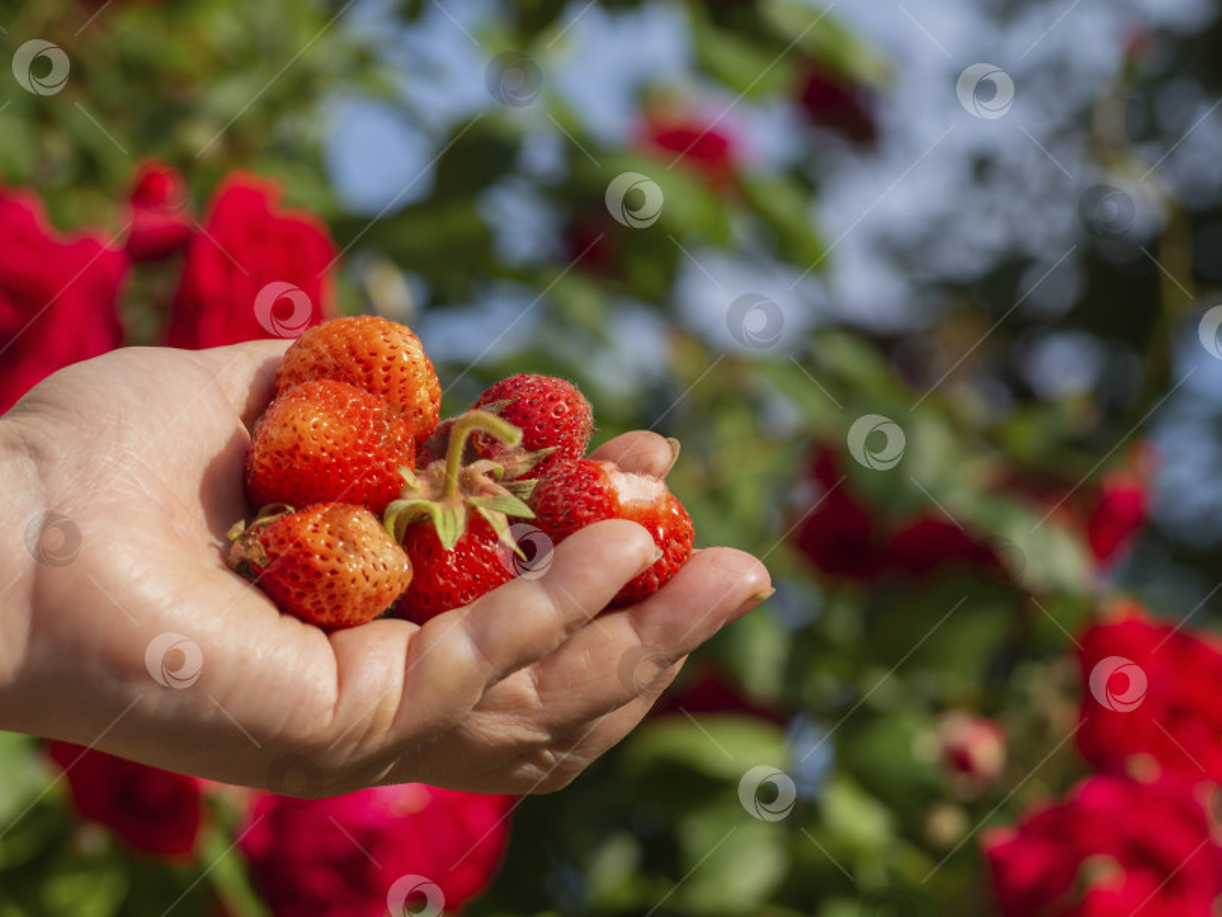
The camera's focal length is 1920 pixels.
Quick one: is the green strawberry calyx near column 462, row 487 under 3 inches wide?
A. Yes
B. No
A. Yes
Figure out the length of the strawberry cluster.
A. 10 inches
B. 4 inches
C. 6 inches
B. 4 inches
